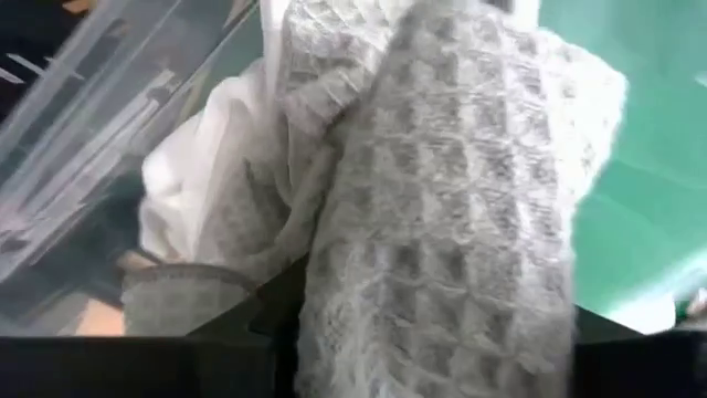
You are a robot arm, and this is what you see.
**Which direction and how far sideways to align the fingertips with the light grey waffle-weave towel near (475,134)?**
I'd say 1.2cm right.

